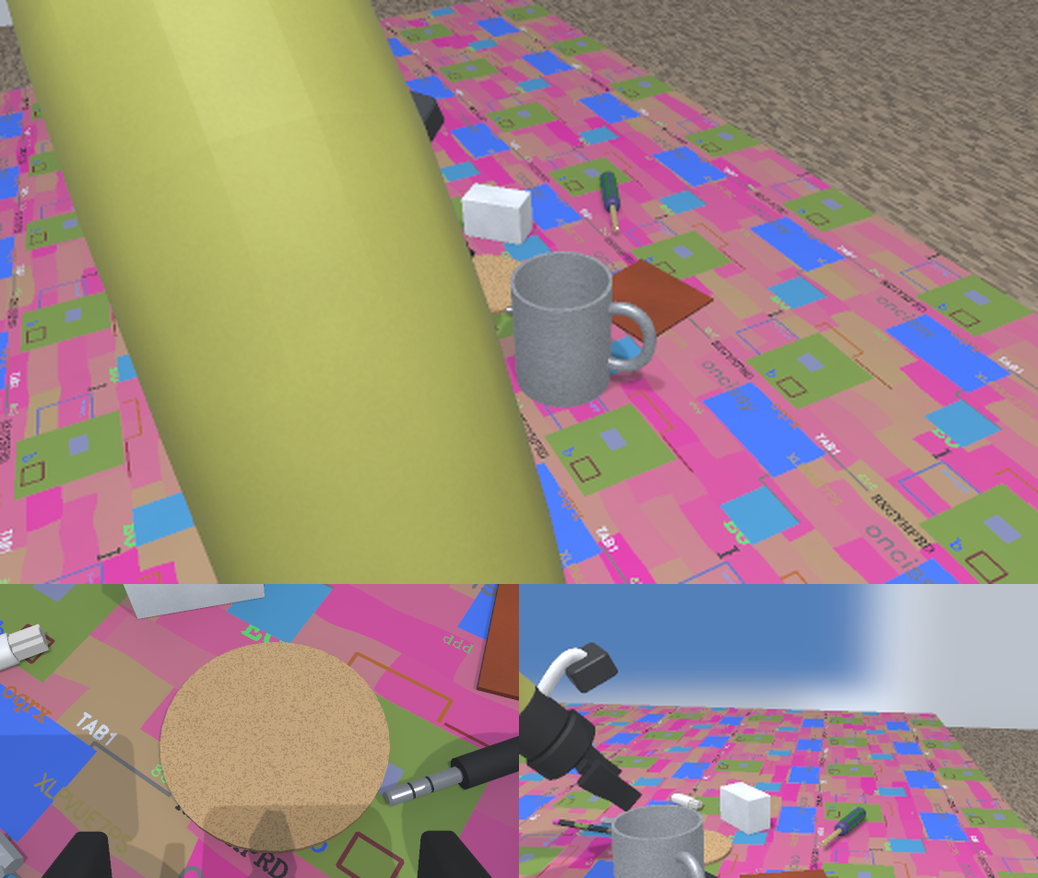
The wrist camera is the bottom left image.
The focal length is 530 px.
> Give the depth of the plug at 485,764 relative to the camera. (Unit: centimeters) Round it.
20 cm
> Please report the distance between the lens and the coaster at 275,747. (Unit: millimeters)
220 mm
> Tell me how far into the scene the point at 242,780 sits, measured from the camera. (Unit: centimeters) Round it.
21 cm
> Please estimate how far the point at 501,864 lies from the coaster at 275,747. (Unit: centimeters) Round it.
9 cm
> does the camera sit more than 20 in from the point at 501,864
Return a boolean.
false
